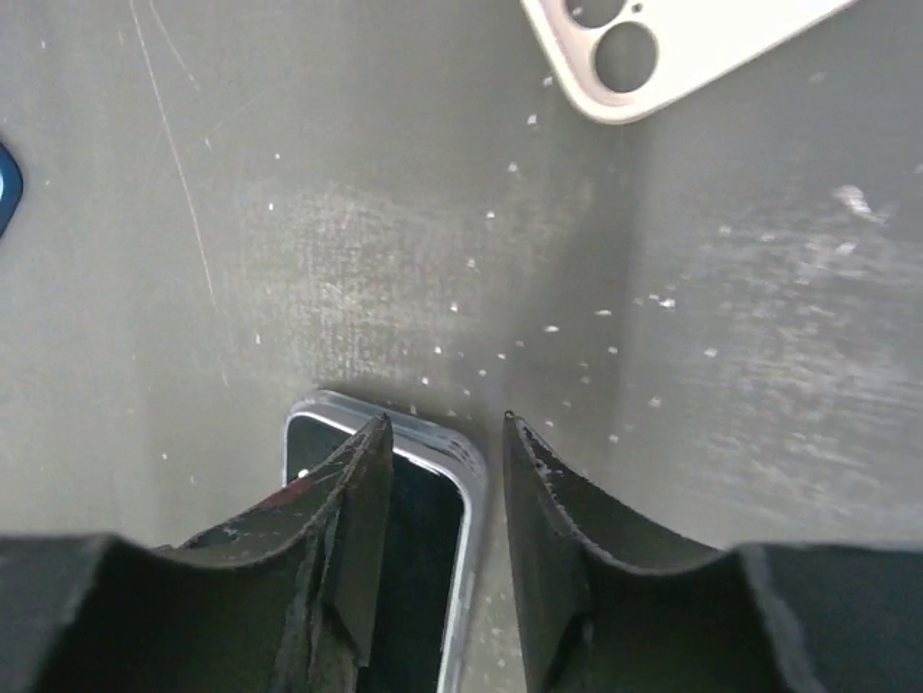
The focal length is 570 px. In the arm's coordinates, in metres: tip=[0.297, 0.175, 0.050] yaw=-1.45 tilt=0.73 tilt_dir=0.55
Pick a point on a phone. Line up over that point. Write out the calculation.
Phone: at (434, 533)
Where the gripper would land: (486, 392)
Gap right in the image ≈ -0.010 m
Gap up in the image ≈ -0.041 m
Image right, in the arm's axes = (cos(yaw), sin(yaw)) = (cos(-1.45), sin(-1.45)) = (0.121, -0.993)
Image up, in the arm's axes = (-sin(yaw), cos(yaw)) = (0.993, 0.121)
Move = gap right × image right + gap up × image up = -0.010 × (0.121, -0.993) + (-0.041) × (0.993, 0.121) = (-0.042, 0.005) m
Target = tip + move = (0.297, 0.175) + (-0.042, 0.005) = (0.255, 0.180) m
Distance to move = √((-0.042)² + 0.005²) = 0.042 m
Lined up before the move (within 0.02 m)? 0.042 ≥ 0.02, so no
